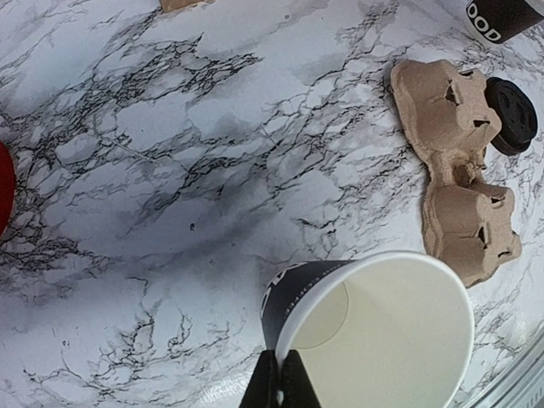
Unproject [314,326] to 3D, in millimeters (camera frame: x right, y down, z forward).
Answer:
(29, 83, 187)

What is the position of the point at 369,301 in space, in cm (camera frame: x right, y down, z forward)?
(5.7, 5.7, 15.8)

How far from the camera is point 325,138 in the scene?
217 millimetres

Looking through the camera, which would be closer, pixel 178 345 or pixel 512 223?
pixel 178 345

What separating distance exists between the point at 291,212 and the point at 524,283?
0.276 metres

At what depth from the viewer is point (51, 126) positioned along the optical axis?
19.2 cm

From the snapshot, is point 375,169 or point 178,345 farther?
point 375,169

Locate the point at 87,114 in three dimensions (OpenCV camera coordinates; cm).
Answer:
(-14.9, -7.2, 19.7)

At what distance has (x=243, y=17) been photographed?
0.734ft

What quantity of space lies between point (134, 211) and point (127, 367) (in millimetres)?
118

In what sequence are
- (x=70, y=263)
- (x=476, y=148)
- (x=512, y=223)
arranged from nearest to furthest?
(x=70, y=263), (x=476, y=148), (x=512, y=223)

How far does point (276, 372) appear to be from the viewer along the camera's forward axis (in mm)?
79

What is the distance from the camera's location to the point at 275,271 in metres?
0.200

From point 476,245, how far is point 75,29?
15.60 inches

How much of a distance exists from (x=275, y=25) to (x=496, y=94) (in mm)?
229

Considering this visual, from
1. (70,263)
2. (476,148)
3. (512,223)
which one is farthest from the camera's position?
(512,223)

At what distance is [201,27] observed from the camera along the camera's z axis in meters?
0.218

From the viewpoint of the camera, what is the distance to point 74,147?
0.193 metres

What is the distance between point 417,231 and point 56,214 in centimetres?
28.7

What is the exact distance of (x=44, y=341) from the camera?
17.0 centimetres

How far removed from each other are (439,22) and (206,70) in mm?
270

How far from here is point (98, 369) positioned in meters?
0.174

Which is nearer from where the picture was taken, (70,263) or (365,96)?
(70,263)
